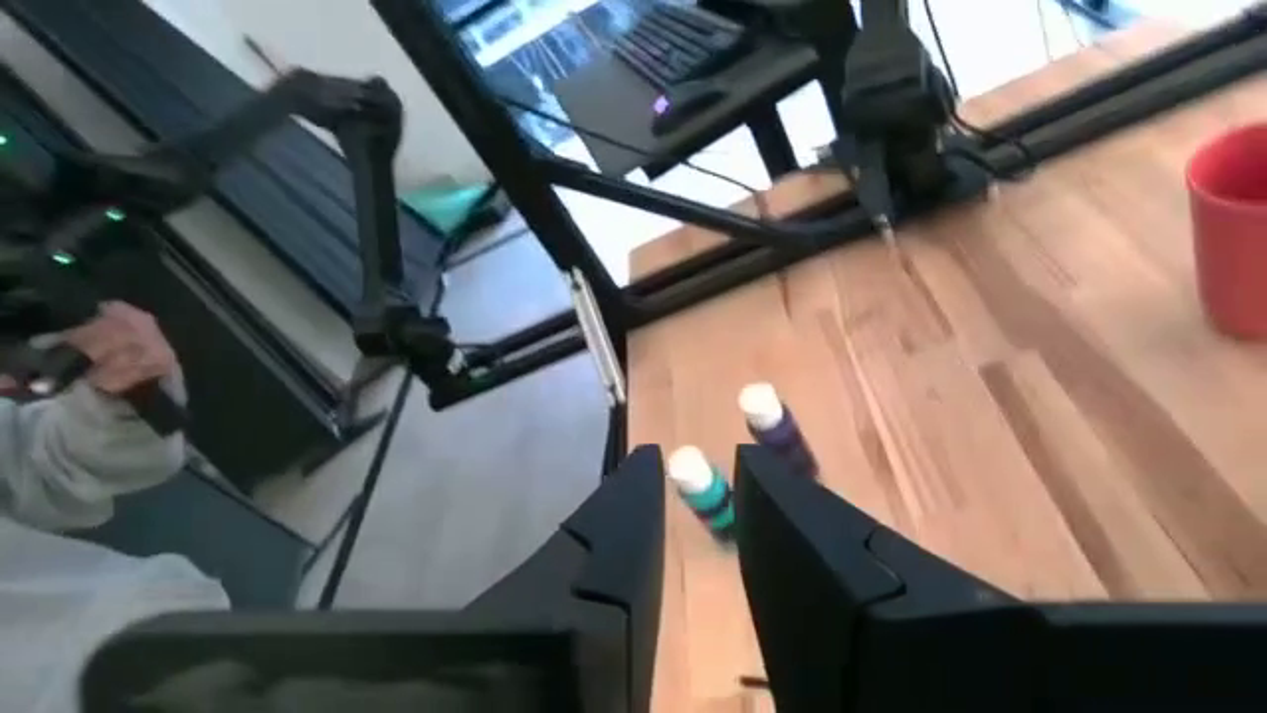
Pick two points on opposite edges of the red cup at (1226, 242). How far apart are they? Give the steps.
Physical span ≈ 12.9 cm
Edges: (1226, 133), (1226, 331)
Apparent span = 331 - 133 = 198 px
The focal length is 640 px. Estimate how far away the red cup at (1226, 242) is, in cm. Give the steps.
Depth = focal length · physical span / apparent span = 640 · 12.9 / 198 = 41.7 cm
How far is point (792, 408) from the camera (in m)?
0.571
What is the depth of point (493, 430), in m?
2.268
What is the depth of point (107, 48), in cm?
225.6
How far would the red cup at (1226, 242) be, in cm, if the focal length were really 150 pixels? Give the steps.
Depth = focal length · physical span / apparent span = 150 · 12.9 / 198 = 9.8 cm
